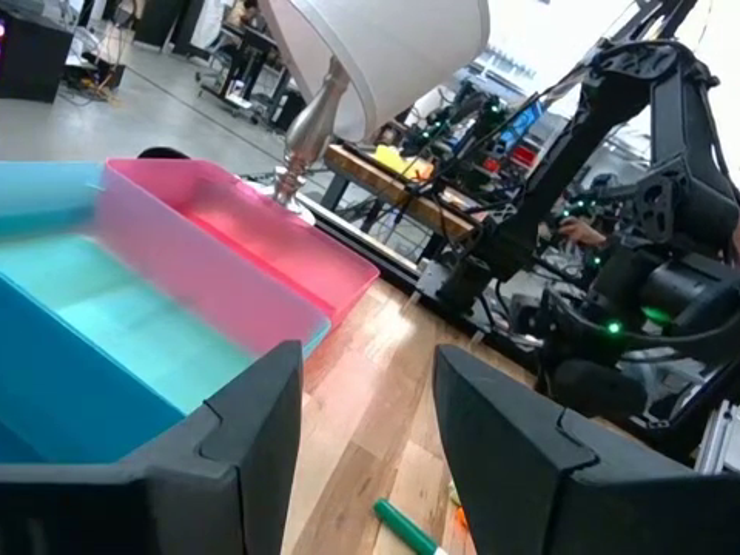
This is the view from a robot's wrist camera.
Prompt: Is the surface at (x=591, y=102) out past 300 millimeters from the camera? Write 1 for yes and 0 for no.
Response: 1

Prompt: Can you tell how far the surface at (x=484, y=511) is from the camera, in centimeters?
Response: Approx. 8.2 centimeters.

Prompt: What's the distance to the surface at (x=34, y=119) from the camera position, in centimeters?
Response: Approx. 281.8 centimeters.

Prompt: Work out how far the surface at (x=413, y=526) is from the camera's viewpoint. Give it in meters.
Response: Approx. 0.326 meters.

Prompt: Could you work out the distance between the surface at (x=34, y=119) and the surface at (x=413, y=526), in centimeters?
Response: Approx. 339.7 centimeters.

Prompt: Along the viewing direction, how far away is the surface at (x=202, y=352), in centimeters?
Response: Approx. 38.0 centimeters.

